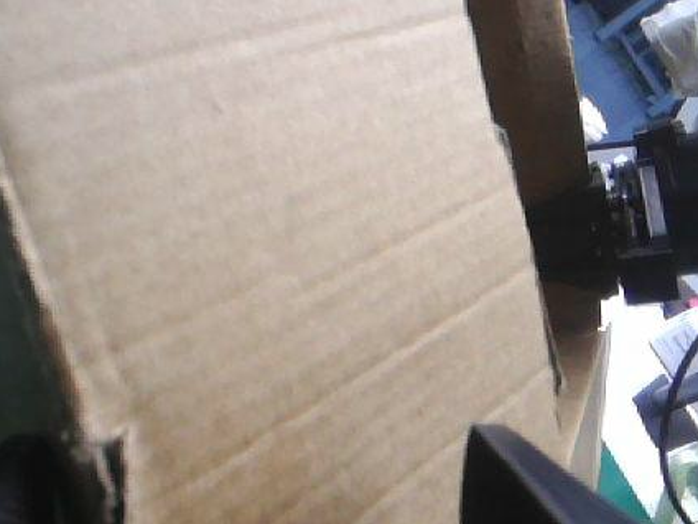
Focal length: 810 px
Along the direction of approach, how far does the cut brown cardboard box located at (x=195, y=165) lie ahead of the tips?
1.2 centimetres
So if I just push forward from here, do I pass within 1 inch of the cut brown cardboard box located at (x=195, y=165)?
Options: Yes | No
No
